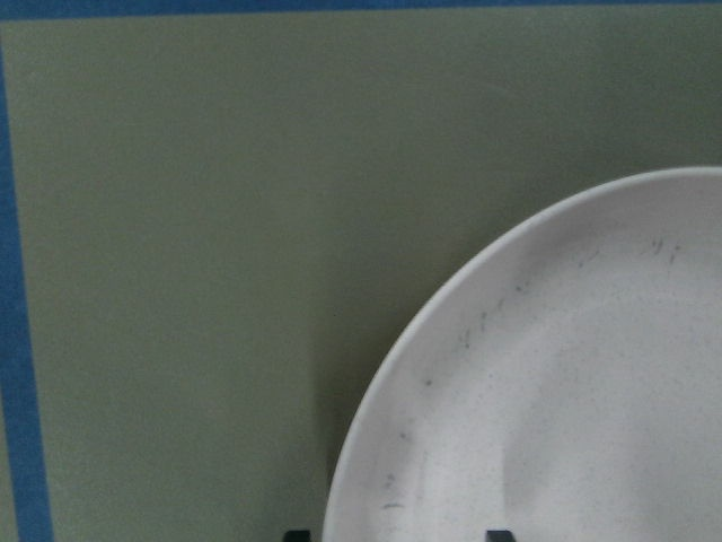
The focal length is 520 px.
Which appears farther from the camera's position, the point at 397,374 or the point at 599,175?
the point at 599,175

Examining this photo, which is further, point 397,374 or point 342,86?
point 342,86

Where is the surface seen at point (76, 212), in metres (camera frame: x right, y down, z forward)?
(-0.085, -0.018, 0.157)

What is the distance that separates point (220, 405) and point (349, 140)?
9.2cm

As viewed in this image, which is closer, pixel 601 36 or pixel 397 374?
pixel 397 374

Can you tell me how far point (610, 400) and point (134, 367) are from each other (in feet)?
0.493

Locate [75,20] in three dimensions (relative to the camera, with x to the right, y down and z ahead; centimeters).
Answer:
(-8.5, -7.5, 15.5)

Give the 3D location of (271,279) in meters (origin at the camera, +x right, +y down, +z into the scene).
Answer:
(-0.028, 0.002, 0.164)

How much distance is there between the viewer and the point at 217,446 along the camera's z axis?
16.4 cm

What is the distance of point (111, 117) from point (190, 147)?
0.024m

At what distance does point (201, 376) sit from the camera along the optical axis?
0.533ft

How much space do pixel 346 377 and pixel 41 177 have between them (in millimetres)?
110

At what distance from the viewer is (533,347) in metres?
0.163

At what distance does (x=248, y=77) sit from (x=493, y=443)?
0.448 feet

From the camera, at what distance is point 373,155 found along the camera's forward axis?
16.7cm

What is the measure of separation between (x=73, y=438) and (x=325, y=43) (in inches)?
5.66

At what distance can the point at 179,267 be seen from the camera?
161mm

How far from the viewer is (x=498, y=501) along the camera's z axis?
165mm

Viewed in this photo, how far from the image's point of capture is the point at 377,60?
167 mm

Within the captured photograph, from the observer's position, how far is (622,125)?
17.8 cm

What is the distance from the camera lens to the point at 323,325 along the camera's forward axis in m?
0.167
